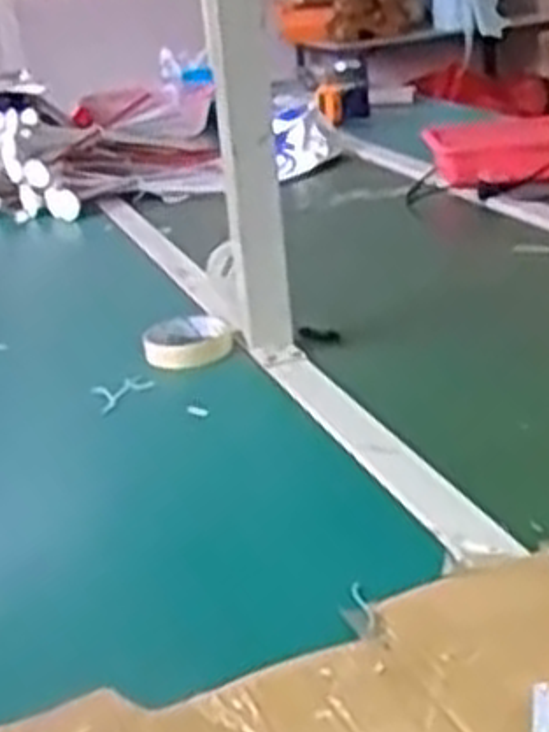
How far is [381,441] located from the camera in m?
1.156

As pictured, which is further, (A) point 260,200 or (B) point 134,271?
(B) point 134,271

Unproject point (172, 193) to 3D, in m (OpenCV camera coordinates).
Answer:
(-0.156, -0.264, 1.966)

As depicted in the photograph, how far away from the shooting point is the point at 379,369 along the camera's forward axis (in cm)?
118.2

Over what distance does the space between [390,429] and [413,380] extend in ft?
0.168

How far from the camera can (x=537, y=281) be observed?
53.19 inches

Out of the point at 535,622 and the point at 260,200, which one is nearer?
the point at 535,622

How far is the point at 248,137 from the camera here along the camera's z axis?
3.676ft

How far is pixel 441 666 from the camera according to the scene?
0.652 metres

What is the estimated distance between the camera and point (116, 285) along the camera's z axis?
5.957 ft

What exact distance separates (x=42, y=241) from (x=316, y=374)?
0.865 m

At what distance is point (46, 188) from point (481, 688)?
4.550 feet

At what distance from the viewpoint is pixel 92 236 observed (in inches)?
72.48

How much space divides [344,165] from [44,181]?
0.537m

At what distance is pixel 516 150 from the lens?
1.767 m

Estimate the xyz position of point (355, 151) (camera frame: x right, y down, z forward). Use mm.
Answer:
(140, -371, 2205)

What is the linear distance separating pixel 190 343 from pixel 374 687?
0.591 meters

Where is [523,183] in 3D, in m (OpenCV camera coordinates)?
(0.343, -0.251, 1.751)

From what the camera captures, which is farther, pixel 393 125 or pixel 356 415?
pixel 393 125

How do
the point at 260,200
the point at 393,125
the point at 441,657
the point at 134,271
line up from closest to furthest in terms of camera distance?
1. the point at 441,657
2. the point at 260,200
3. the point at 134,271
4. the point at 393,125

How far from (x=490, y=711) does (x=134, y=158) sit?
159.5 cm

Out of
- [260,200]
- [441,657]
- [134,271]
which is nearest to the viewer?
[441,657]

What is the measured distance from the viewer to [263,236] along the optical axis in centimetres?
116.1
